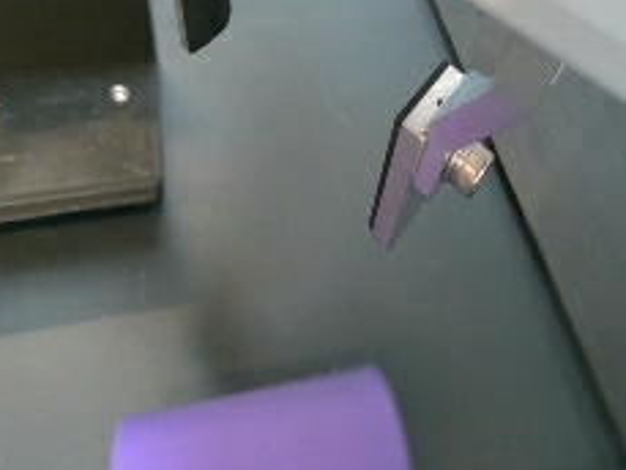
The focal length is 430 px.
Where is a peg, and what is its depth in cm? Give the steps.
Location: (261, 468)
Edge pixels: (113, 454), (408, 454)
Size in pixels = 408 − 113 = 295 px
True size ≈ 10.0 cm
Depth = focal length × true size ÷ size in pixels = 430 × 10.0 ÷ 295 = 14.6 cm
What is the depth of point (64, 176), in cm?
23.5
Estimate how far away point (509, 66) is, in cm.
9.3
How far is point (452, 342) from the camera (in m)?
0.216
